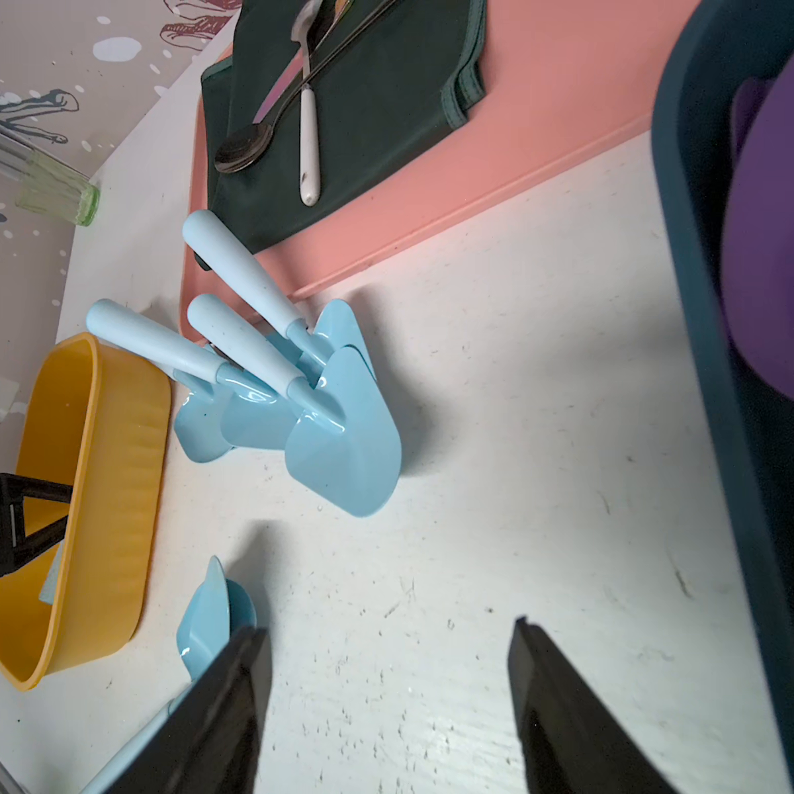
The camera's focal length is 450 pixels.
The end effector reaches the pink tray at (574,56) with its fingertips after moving 3.3 inches right, 4.9 inches up and 7.1 inches forward.
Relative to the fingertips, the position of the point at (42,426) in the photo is higher.
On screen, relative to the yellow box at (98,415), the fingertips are lower.
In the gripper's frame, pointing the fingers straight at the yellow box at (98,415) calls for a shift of 8.3 inches left and 2.8 inches down.
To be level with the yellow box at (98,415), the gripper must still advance 8.6 inches.
